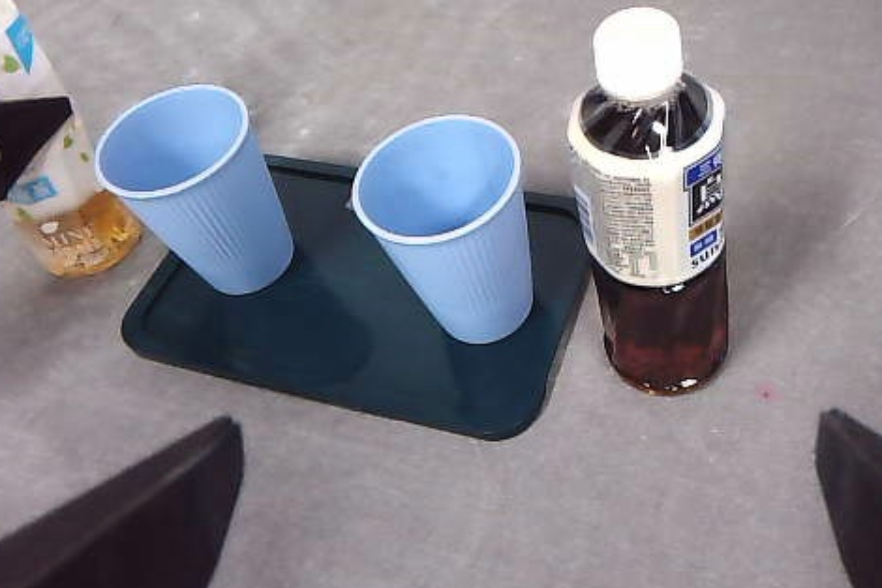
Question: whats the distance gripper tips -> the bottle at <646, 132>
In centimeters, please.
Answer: 19.9cm

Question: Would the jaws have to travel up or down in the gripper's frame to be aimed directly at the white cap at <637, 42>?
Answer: up

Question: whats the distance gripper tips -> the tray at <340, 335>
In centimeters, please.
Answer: 37.6cm

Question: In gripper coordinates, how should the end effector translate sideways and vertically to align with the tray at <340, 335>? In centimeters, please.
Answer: left: 10.8cm and down: 15.4cm

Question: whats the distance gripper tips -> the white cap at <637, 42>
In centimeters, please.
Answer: 19.8cm

